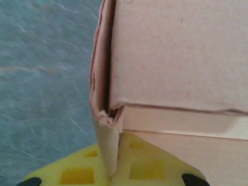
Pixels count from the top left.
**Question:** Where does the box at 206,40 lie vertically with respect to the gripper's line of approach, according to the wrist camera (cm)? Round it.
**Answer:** 5 centimeters up

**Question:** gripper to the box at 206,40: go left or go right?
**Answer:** right

